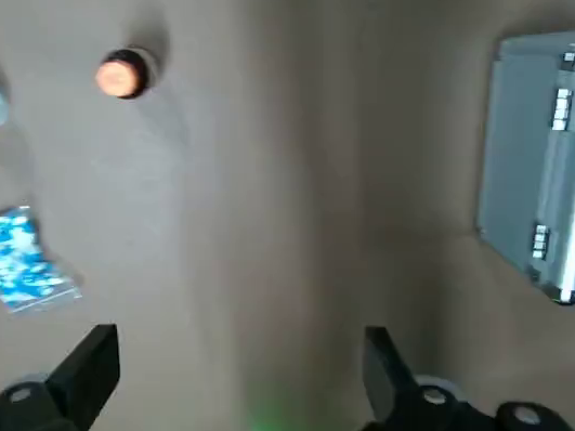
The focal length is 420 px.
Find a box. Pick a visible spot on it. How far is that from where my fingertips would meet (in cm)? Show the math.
Where the fingertips would meet: pixel (243, 332), depth ≈ 15.6 cm
Box: pixel (550, 179), depth ≈ 39.1 cm
Ahead = object depth − fingertip depth = 39.1 − 15.6 = 23.5 cm
Right of the fingertips ≈ 27.5 cm
Down from the fingertips ≈ -6.7 cm
Straight-line distance = √(ahead² + right² + down²) = √(23.5² + 27.5² + (-6.7)²) = 36.8 cm
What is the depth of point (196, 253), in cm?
52.6
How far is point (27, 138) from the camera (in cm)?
45.7
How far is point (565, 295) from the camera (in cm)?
40.1
